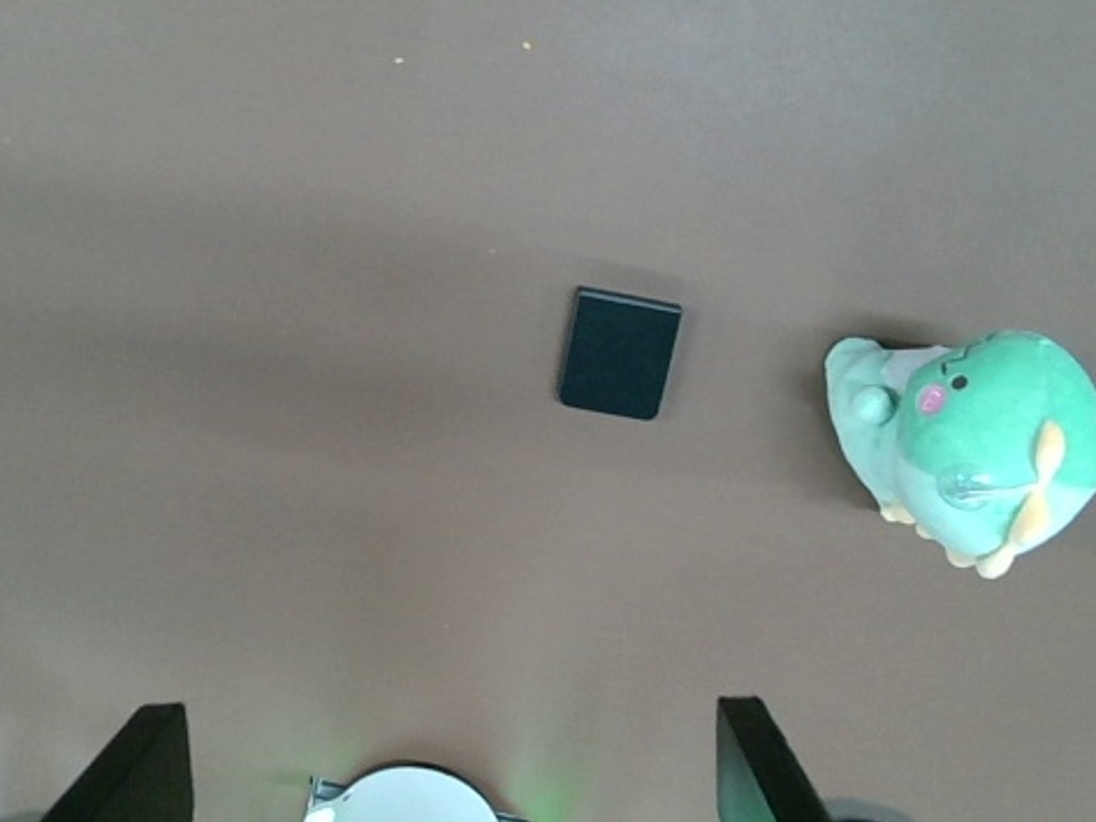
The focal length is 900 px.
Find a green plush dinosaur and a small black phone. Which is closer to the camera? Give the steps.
Green plush dinosaur: at (972, 438), depth ≈ 46.2 cm
Small black phone: at (622, 353), depth ≈ 62.6 cm
Comparison: 46.2 < 62.6
Answer: green plush dinosaur
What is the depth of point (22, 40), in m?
0.591
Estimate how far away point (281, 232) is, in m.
0.621
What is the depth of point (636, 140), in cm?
59.0
